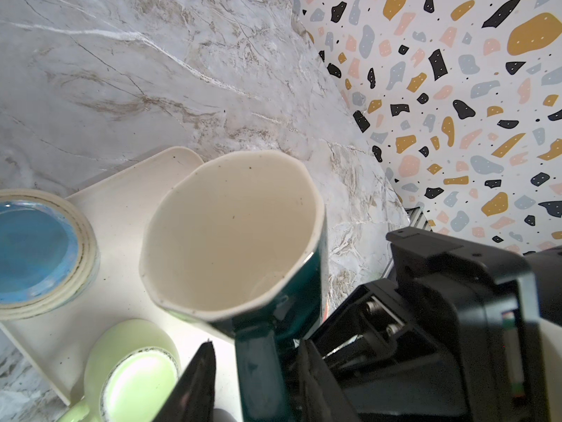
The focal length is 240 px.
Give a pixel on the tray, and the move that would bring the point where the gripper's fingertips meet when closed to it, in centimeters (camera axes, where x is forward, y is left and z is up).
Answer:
(129,204), offset (19.4, 18.4, 6.3)

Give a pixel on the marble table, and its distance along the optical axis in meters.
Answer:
(71, 91), 0.279 meters

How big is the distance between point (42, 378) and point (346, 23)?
2.692ft

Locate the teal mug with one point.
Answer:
(231, 237)

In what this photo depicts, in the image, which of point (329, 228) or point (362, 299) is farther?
point (329, 228)

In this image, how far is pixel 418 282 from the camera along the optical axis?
0.320 feet

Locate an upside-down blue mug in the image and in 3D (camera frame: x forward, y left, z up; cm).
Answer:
(9,251), at (13.9, 18.1, -2.5)

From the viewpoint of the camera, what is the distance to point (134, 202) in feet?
0.949

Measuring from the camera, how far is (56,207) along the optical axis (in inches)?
6.22

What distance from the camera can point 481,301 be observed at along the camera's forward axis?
0.084 m

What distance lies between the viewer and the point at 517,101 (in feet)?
1.774

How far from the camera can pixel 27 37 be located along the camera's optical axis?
0.266 m

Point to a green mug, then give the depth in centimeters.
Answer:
[134,369], 17.0 centimeters

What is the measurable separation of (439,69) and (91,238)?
2.336 ft

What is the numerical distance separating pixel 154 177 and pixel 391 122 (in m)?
0.617

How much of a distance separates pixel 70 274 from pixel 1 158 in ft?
0.617

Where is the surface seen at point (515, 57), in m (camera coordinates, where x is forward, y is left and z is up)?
(0.514, -0.440, 0.272)

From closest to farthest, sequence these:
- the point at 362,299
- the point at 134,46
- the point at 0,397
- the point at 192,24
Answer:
the point at 362,299 < the point at 0,397 < the point at 134,46 < the point at 192,24

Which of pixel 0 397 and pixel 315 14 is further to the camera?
pixel 315 14

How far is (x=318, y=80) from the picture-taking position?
0.594 meters

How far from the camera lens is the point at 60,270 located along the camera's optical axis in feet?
0.497

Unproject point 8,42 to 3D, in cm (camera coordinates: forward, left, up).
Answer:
(25.4, 31.6, 18.2)
